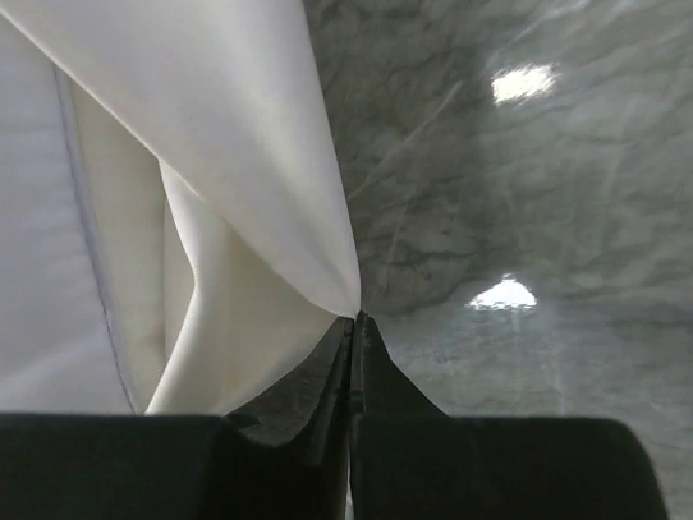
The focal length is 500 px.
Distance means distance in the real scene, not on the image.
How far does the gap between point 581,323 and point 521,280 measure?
2.5 centimetres

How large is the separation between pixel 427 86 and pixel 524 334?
0.098 m

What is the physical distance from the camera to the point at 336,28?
20.0 centimetres

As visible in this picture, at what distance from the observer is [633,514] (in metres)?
0.029

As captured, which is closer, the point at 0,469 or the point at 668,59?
the point at 0,469

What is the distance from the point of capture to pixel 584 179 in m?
0.159

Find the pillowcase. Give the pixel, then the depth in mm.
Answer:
(248,153), 170 mm

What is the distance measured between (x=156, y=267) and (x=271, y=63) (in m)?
0.131

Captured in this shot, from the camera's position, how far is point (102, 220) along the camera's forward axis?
0.238 metres

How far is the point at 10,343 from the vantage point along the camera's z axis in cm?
21.6

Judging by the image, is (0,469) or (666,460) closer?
(0,469)

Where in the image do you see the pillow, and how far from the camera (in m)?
(12, 243), 0.215 m

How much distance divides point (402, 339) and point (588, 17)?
0.136 metres

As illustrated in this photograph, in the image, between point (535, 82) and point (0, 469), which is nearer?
point (0, 469)

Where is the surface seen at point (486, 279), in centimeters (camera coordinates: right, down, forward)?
(5.3, 0.7, 18.6)

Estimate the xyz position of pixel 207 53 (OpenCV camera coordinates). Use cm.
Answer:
(-4.6, -6.9, 16.9)

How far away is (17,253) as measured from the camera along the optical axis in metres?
0.217

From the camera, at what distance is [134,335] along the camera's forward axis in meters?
0.249

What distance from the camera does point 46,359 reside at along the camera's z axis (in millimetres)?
225
